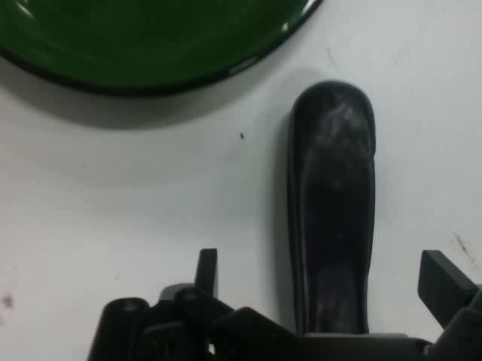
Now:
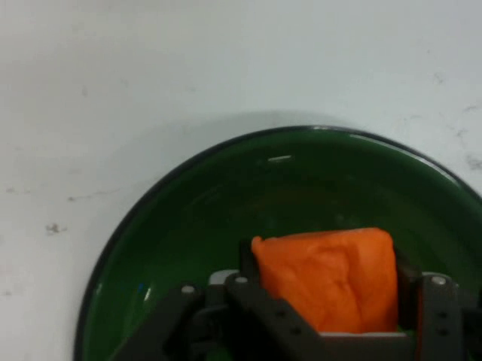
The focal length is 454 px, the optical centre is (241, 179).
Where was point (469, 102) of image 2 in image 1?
out of view
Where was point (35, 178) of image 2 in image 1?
out of view
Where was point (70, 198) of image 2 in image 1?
out of view
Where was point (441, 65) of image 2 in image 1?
out of view
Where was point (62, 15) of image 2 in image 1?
out of view
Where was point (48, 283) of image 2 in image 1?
out of view
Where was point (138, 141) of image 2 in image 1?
out of view
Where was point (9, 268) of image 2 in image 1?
out of view
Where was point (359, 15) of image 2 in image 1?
out of view
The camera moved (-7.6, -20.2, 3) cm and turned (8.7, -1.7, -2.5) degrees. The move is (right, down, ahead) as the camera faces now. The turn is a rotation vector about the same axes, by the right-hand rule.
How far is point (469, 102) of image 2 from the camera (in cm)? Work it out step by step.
In image 1: out of view, so can't triangulate
Depth: about 27.5 cm
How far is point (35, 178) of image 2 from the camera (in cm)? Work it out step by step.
In image 1: out of view, so can't triangulate
Depth: about 26.9 cm
